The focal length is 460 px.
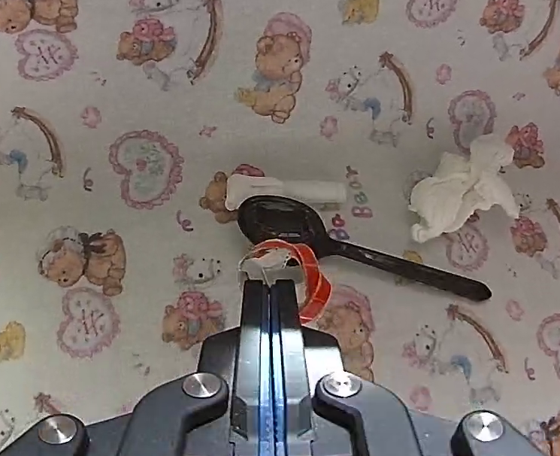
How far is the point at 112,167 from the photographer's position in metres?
0.196

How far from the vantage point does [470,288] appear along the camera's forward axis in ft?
0.632

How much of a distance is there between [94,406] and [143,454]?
4.03 inches

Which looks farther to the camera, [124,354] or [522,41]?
[522,41]

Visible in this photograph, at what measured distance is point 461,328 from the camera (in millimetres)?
187

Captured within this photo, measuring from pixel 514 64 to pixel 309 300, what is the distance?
0.570ft

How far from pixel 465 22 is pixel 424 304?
0.431 feet

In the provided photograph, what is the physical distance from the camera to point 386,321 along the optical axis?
18.5cm

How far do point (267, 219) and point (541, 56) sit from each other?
0.171 meters

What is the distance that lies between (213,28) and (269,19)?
2.4 cm

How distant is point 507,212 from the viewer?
206 millimetres

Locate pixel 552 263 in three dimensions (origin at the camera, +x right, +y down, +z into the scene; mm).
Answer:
(141, 22, 210)

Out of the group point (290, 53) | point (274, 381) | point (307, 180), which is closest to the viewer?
point (274, 381)

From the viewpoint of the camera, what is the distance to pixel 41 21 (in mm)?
138

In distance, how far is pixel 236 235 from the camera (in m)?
0.195

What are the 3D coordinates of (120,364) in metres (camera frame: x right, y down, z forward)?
(-0.058, 0.052, 0.160)

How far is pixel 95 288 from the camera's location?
0.567 feet

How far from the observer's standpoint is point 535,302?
197mm

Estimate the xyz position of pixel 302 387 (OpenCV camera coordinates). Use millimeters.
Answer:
(4, 31, 84)

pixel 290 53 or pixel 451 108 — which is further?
pixel 451 108

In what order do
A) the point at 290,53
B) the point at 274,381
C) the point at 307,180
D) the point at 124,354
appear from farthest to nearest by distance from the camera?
the point at 307,180
the point at 290,53
the point at 124,354
the point at 274,381

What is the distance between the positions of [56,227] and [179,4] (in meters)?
0.106
